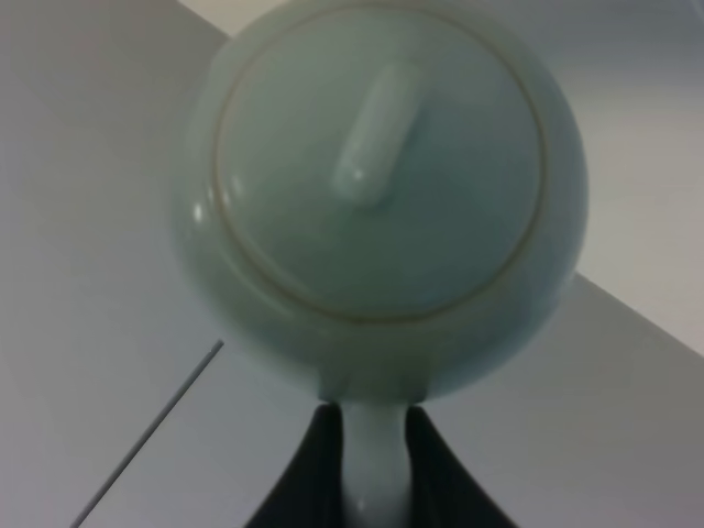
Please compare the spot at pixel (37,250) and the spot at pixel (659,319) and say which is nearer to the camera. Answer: The spot at pixel (659,319) sits closer.
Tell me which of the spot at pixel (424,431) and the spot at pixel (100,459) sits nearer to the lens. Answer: Pretty sure it's the spot at pixel (424,431).
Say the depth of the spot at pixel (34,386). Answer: I'd estimate 416 mm.
